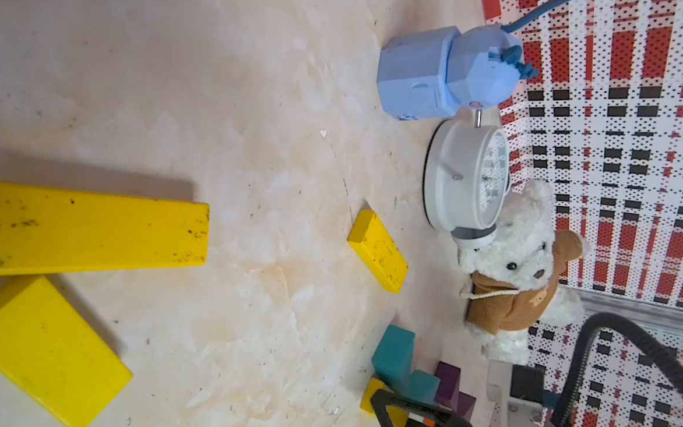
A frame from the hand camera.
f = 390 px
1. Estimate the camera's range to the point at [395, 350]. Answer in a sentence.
The scene depth at the point at [395, 350] is 381 mm.
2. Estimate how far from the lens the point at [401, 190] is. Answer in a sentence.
The range from the camera to the point at [401, 190] is 391 mm.
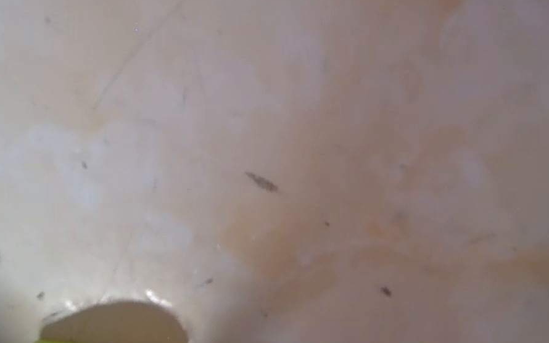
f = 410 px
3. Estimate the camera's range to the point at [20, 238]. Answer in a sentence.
The scene depth at the point at [20, 238] is 89 mm.
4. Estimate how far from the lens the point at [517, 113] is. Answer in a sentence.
The range from the camera to the point at [517, 113] is 85 mm.
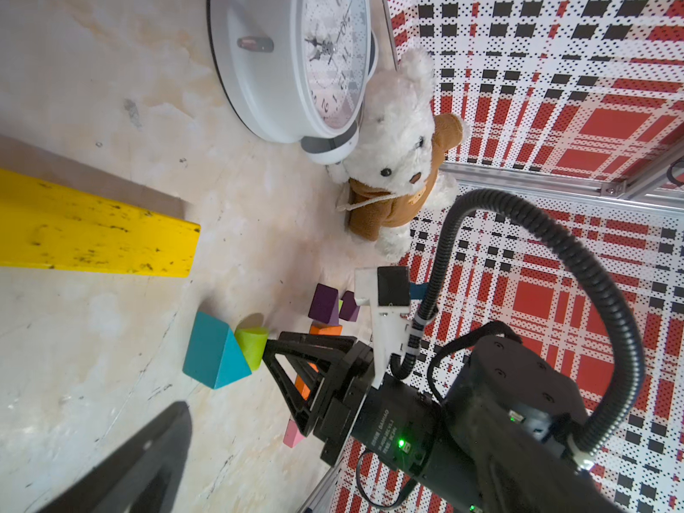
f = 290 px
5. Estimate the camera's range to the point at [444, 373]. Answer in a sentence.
The scene depth at the point at [444, 373] is 712 mm.
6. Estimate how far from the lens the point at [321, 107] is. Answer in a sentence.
The range from the camera to the point at [321, 107] is 195 mm.
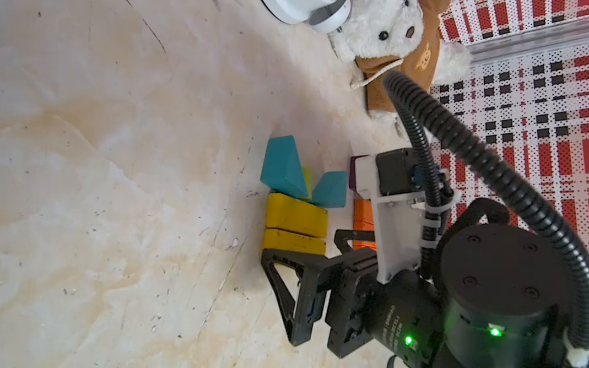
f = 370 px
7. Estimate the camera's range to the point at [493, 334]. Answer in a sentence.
The scene depth at the point at [493, 334] is 170 mm.
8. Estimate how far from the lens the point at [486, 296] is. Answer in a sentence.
The range from the camera to the point at [486, 296] is 176 mm.
